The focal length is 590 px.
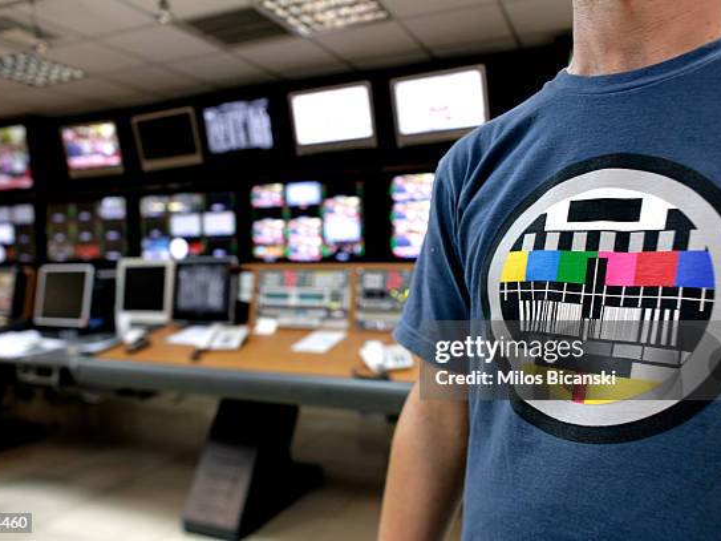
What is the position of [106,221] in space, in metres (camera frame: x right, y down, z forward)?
(-2.25, -0.43, 5.21)

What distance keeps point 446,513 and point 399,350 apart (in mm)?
1800

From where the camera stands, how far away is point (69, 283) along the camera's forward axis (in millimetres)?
3752

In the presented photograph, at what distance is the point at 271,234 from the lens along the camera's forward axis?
4.66m

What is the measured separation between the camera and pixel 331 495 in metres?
2.95

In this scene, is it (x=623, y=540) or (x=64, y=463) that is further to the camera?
(x=64, y=463)

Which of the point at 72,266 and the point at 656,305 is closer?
the point at 656,305

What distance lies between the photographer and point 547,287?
536 millimetres

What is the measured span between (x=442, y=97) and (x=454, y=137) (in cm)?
28

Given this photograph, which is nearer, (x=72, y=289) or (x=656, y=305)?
(x=656, y=305)

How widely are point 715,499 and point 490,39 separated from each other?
4.05 metres

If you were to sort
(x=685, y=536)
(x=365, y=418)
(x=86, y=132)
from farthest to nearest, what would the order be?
(x=86, y=132) > (x=365, y=418) > (x=685, y=536)

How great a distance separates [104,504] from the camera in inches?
112

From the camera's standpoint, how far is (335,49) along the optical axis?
13.6 feet

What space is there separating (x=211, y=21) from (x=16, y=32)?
1.27 m

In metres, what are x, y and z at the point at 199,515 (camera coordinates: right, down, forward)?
(-0.71, 1.08, 2.61)

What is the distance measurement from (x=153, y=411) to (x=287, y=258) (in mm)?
1555

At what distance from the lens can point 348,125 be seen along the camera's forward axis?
426cm

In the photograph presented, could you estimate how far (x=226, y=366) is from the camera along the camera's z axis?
2571 mm

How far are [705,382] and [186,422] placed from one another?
13.8 feet

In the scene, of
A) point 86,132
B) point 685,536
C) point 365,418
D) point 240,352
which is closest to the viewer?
point 685,536

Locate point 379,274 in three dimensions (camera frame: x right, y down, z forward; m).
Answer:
(0.09, 0.02, 2.93)

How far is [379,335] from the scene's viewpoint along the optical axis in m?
2.82
